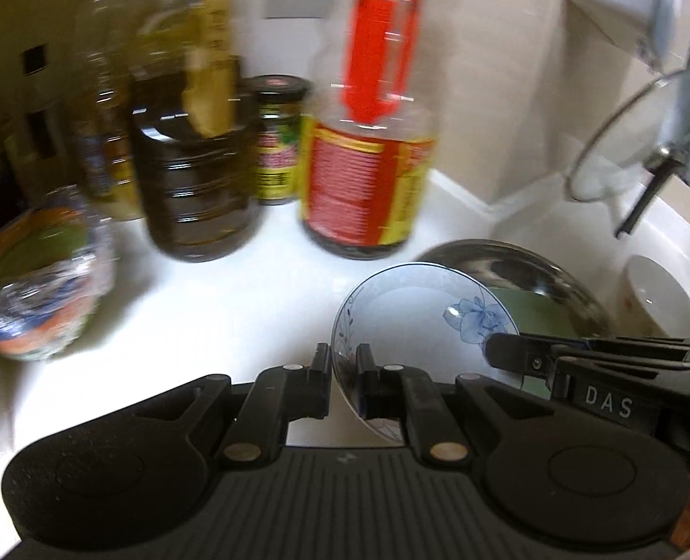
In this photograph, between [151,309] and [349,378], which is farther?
[151,309]

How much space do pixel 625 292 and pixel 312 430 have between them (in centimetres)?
29.9

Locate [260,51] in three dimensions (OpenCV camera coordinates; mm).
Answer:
(-86, -229, 293)

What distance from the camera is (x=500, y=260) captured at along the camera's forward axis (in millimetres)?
292

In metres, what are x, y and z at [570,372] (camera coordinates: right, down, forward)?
(0.090, 0.038, 0.117)

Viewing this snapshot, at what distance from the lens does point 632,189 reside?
0.495 meters

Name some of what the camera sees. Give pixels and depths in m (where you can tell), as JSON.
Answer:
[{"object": "jar", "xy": [277, 141], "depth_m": 0.303}, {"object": "glass lid", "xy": [639, 132]}, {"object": "red-labelled bottle", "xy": [369, 165], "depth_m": 0.241}, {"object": "blue flower", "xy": [478, 319], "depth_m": 0.189}, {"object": "white bowl", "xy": [658, 297]}]

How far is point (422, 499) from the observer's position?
0.049 meters

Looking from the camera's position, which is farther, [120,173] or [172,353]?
[120,173]

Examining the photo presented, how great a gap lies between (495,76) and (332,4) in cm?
19.5

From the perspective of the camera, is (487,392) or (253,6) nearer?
(487,392)

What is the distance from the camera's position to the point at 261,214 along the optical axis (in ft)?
1.138

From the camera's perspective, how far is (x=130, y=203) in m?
0.301

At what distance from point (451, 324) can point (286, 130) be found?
224mm

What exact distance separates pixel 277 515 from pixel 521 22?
31.3cm

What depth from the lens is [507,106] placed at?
242 millimetres

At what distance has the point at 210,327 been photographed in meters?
0.250

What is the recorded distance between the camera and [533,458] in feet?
0.176
